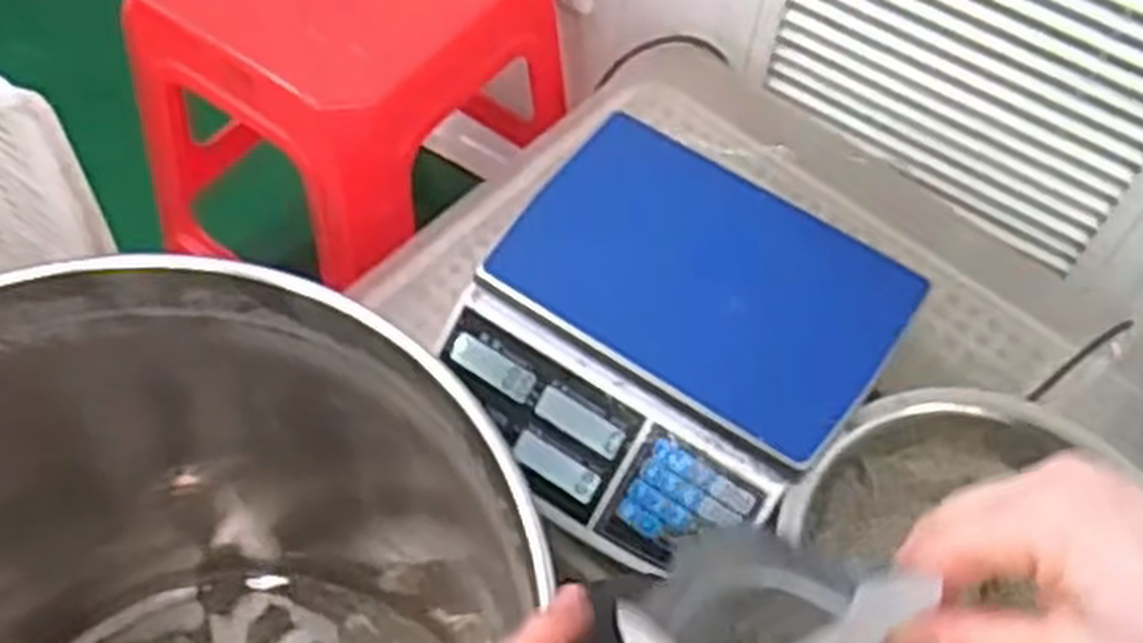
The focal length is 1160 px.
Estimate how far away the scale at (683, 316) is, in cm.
81.3
